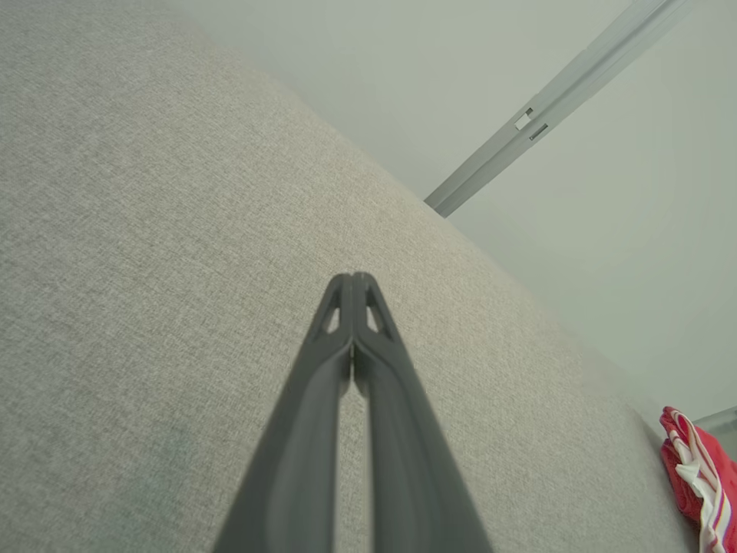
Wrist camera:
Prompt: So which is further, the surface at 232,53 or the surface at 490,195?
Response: The surface at 490,195

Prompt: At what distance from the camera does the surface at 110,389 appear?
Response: 13.6 cm

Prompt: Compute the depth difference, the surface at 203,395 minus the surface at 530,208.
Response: -59.0 cm

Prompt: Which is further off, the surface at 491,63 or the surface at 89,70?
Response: The surface at 491,63

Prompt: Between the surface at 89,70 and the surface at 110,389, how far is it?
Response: 19.9 cm

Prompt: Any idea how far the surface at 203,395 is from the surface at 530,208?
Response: 72.6 cm

